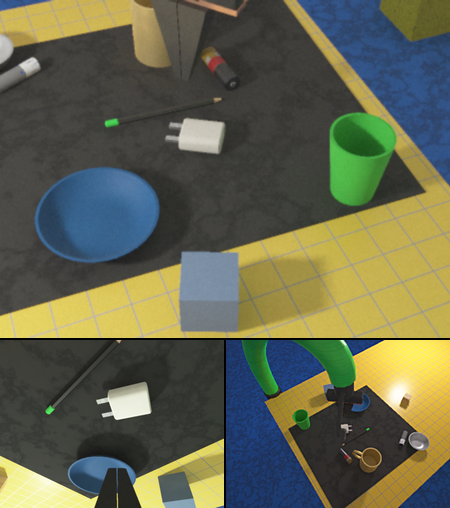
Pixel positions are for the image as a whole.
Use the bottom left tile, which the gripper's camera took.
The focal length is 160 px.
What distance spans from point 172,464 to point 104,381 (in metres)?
0.205

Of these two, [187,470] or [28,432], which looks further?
[187,470]

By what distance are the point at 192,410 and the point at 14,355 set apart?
0.234 m

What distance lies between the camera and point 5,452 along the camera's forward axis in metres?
0.298

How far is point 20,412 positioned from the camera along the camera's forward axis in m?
0.235

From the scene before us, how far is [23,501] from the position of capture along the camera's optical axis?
437 mm

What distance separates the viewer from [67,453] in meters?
0.290

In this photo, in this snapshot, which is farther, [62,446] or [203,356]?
[62,446]

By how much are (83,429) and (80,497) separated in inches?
9.37

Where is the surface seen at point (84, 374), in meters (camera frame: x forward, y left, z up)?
(0.185, 0.032, 0.057)

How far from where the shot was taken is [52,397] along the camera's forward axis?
215mm

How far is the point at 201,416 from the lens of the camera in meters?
0.224

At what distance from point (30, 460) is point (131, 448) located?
7.83 inches

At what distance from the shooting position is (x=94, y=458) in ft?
0.944

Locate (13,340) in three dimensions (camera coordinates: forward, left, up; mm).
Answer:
(172, 107, 90)

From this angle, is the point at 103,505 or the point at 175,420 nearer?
the point at 103,505

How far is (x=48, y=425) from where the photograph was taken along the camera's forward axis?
0.248 meters
